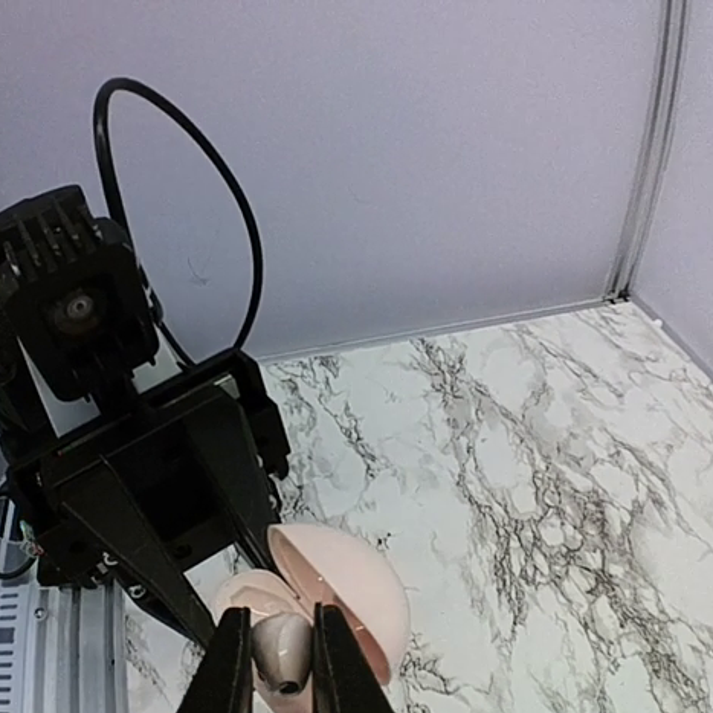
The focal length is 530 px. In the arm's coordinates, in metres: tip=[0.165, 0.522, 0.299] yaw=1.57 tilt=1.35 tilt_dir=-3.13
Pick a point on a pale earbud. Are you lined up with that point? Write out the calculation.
Pale earbud: at (280, 637)
Where the gripper would land, going straight down: (285, 629)
Gap right in the picture ~ -0.001 m
Gap up in the picture ~ -0.003 m
Picture right, in the arm's axes = (cos(yaw), sin(yaw)) = (cos(1.57), sin(1.57)) = (0.001, 1.000)
Picture up, in the arm's axes = (-sin(yaw), cos(yaw)) = (-1.000, 0.001)
Move = gap right * picture right + gap up * picture up = -0.001 * (0.001, 1.000) + (-0.003) * (-1.000, 0.001) = (0.003, -0.001) m
Target = tip + move = (0.165, 0.522) + (0.003, -0.001) = (0.168, 0.521) m
Distance to move = sqrt(0.003**2 + (-0.001)**2) = 0.003 m
Lined up (within 0.02 m)? 0.003 < 0.02, so yes
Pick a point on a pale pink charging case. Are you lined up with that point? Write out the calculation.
Pale pink charging case: at (327, 565)
Where the gripper would land, going straight down: (285, 629)
Gap right in the picture ~ 0.009 m
Gap up in the picture ~ 0.018 m
Picture right, in the arm's axes = (cos(yaw), sin(yaw)) = (cos(1.57), sin(1.57)) = (0.001, 1.000)
Picture up, in the arm's axes = (-sin(yaw), cos(yaw)) = (-1.000, 0.001)
Move = gap right * picture right + gap up * picture up = 0.009 * (0.001, 1.000) + 0.018 * (-1.000, 0.001) = (-0.018, 0.009) m
Target = tip + move = (0.165, 0.522) + (-0.018, 0.009) = (0.147, 0.531) m
Distance to move = sqrt((-0.018)**2 + 0.009**2) = 0.02012 m
Lined up (within 0.02 m)? 0.02012 >= 0.02, so no
